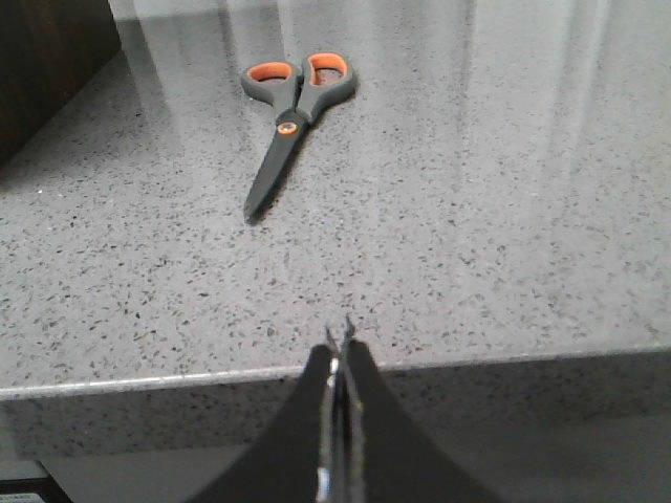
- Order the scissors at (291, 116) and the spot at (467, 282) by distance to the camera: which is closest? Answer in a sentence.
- Between the scissors at (291, 116) and the spot at (467, 282), the lens is nearest to the spot at (467, 282).
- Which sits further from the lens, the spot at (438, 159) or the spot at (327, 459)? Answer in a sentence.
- In terms of distance to the camera, between the spot at (327, 459) and the spot at (438, 159) the larger belongs to the spot at (438, 159).
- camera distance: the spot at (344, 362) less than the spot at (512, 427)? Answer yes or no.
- yes
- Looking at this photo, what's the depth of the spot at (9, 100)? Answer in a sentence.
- The spot at (9, 100) has a depth from the camera of 30.0 cm.
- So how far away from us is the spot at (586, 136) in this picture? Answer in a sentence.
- Seen from the camera, the spot at (586, 136) lies at a depth of 27.4 cm.
